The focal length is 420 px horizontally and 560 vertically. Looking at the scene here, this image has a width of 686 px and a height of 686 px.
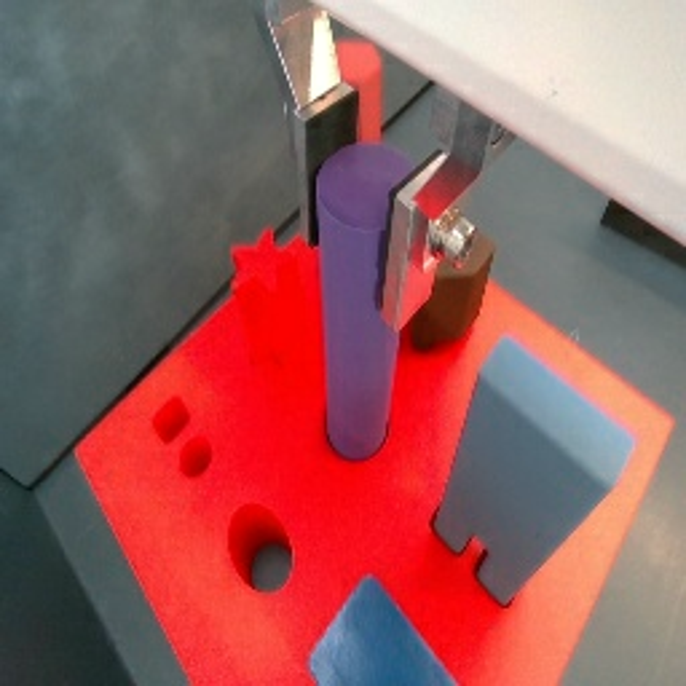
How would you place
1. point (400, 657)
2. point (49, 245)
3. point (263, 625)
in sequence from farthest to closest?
point (49, 245) > point (263, 625) > point (400, 657)

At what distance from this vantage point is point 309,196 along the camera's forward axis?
0.484ft

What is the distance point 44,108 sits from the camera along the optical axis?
279mm

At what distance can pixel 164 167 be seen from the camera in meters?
0.318

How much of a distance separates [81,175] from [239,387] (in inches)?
6.63

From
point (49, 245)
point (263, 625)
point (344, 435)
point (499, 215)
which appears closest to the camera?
point (263, 625)

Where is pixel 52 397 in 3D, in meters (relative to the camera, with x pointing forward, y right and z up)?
(0.281, -0.191, -0.026)

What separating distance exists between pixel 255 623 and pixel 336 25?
386 mm

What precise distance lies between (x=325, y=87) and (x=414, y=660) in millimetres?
126

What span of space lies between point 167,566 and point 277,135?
0.275m

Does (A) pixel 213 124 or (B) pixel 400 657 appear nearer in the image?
(B) pixel 400 657

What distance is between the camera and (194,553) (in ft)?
0.664

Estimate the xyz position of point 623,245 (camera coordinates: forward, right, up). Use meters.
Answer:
(0.339, 0.235, 0.062)

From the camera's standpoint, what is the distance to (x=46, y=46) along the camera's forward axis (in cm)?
27.9

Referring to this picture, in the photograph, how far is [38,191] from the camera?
10.90 inches

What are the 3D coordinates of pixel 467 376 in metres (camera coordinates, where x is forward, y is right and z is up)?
(0.236, 0.075, -0.013)

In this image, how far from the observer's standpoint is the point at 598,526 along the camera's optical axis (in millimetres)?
195

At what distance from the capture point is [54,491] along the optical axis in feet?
0.908

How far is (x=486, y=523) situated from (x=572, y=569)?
6.5cm

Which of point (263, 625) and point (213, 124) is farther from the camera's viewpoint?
point (213, 124)

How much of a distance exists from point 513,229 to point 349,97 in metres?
0.259

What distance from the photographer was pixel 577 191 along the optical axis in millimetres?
371

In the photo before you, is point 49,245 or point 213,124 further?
point 213,124
